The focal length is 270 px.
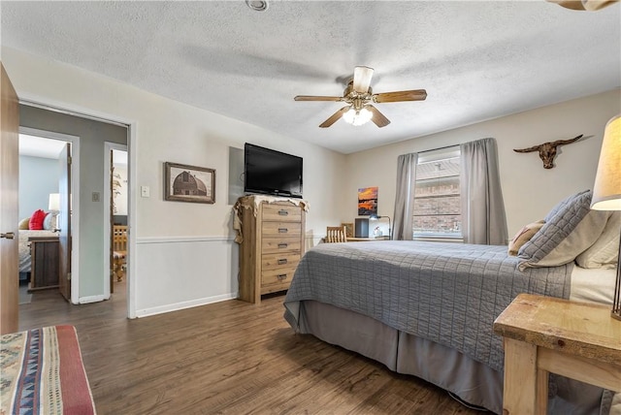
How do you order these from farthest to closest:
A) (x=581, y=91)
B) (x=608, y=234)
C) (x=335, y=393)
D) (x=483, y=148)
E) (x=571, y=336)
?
(x=483, y=148) > (x=581, y=91) > (x=335, y=393) > (x=608, y=234) > (x=571, y=336)

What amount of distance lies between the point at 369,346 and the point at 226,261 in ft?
7.08

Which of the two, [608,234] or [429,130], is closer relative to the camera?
[608,234]

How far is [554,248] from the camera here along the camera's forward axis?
1.26 meters

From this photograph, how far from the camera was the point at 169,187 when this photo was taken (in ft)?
9.62

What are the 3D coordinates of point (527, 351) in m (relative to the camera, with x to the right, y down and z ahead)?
(0.63, 0.42, 0.79)

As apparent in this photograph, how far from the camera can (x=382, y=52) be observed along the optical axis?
2094 mm

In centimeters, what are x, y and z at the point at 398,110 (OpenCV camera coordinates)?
(103, -114, 316)

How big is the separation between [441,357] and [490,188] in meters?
2.57

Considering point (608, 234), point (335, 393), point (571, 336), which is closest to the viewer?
point (571, 336)

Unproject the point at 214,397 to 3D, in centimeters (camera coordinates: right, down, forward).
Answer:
(-53, 104, 149)

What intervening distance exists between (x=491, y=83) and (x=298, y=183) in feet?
8.45

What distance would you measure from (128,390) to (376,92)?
306 centimetres

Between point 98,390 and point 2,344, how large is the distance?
2.54 ft

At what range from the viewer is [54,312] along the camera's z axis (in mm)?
2869

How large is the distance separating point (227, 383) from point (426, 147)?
3.84m

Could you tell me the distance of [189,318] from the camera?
2.70 meters

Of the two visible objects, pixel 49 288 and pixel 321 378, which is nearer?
pixel 321 378

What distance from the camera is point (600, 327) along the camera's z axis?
2.59 ft

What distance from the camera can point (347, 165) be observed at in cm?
516

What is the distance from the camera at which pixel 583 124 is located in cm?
282

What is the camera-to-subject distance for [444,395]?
4.98 feet

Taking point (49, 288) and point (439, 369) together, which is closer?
point (439, 369)
